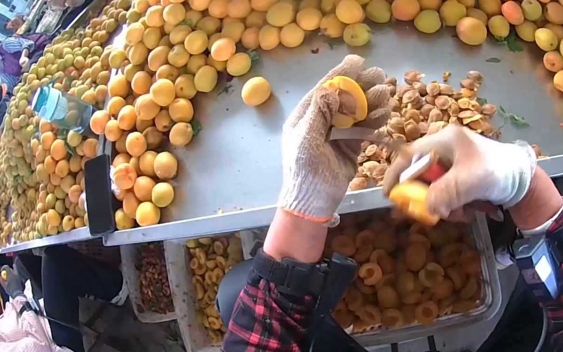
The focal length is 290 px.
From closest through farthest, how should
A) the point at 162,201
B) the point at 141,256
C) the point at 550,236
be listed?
the point at 550,236 → the point at 162,201 → the point at 141,256

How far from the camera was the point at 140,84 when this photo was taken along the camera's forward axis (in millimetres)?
561

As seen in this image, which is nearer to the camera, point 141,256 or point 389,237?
point 389,237

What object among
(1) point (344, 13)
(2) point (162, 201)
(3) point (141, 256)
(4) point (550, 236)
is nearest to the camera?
(4) point (550, 236)

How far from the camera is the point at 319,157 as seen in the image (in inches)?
10.07

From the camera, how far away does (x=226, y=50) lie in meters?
0.486

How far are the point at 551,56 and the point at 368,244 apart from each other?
1.655 ft

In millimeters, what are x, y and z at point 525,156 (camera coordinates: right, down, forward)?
(206, -20, 184)

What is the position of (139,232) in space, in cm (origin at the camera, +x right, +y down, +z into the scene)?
(-27.0, 9.8, 49.1)

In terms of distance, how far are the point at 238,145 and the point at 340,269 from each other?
0.289 metres

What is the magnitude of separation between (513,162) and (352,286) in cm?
43.1

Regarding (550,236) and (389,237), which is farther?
(389,237)

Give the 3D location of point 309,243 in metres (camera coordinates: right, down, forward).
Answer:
(0.027, 0.068, 0.286)

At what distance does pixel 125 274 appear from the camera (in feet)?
3.410

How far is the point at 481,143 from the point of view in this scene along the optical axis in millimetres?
197

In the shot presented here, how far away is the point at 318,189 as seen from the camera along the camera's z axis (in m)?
0.267

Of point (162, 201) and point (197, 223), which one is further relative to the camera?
point (162, 201)

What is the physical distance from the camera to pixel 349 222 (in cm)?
67.5

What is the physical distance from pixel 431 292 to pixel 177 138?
55.8 cm

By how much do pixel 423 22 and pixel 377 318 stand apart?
1.804 ft

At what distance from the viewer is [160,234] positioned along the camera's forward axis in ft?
1.532

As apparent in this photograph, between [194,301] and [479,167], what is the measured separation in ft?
3.125

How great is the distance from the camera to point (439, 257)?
47.5cm
